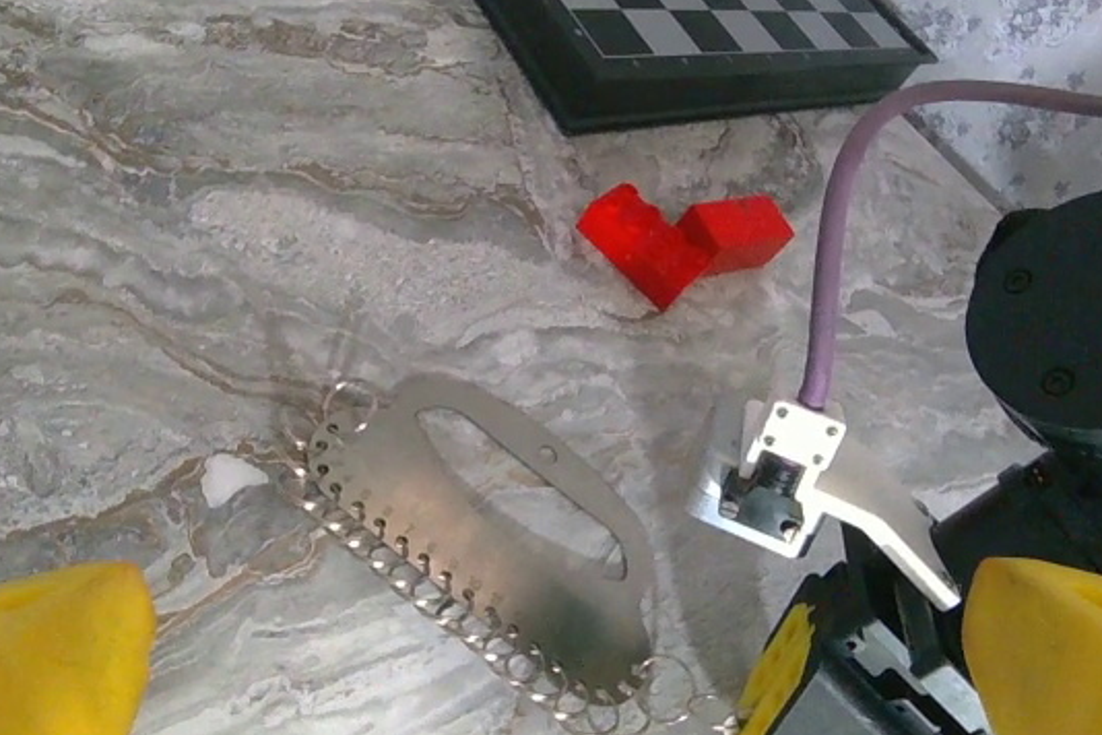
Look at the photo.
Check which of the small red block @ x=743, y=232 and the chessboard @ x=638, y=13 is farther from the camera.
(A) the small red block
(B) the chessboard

B

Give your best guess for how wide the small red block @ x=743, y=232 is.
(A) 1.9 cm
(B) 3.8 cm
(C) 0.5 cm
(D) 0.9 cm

B

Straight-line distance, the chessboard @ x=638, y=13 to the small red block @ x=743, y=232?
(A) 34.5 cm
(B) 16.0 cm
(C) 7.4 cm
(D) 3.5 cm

B

